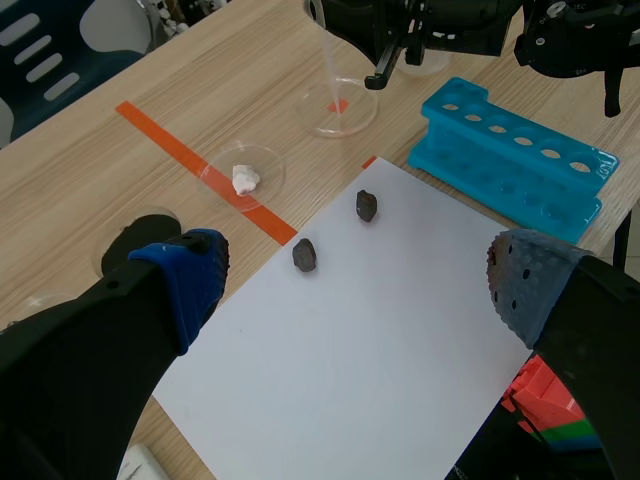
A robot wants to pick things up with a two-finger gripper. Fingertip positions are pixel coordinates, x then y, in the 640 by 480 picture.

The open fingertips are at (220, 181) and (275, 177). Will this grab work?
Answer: Yes

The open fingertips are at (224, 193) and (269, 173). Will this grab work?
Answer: Yes

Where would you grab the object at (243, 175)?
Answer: [[224, 192], [268, 173]]

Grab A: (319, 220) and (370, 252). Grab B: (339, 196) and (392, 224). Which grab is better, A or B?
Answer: B

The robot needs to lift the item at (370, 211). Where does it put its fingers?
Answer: [[345, 211], [388, 208]]

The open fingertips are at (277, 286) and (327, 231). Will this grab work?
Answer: Yes

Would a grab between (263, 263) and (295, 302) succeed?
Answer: No

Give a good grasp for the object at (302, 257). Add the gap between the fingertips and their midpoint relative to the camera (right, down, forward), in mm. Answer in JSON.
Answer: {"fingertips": [[284, 269], [326, 250]], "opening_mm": 41, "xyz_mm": [-16, 11, 345]}

